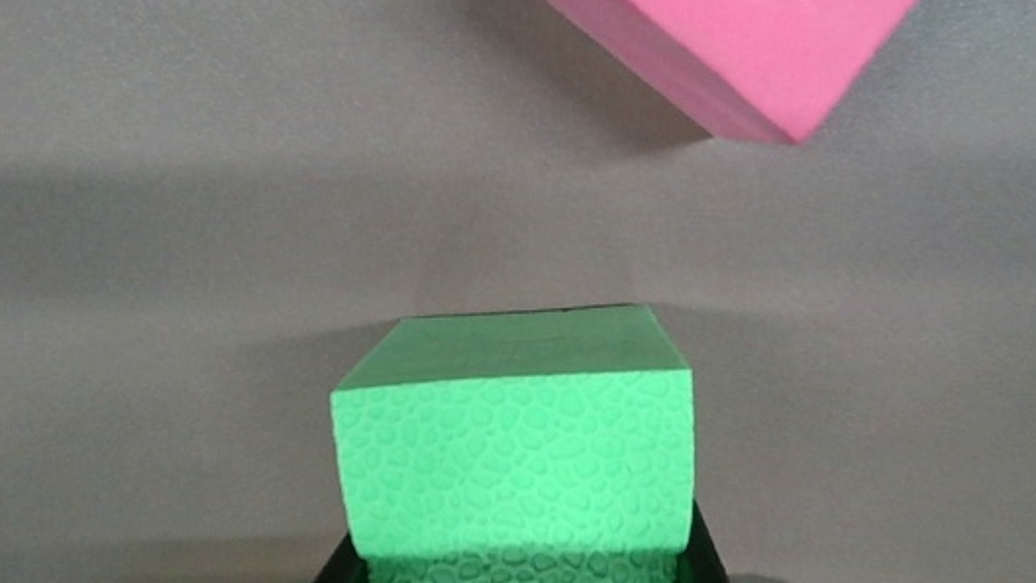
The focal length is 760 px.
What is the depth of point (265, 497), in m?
0.189
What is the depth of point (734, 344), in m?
0.193
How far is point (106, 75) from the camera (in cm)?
17.0
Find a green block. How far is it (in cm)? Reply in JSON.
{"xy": [518, 430], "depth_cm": 12.4}
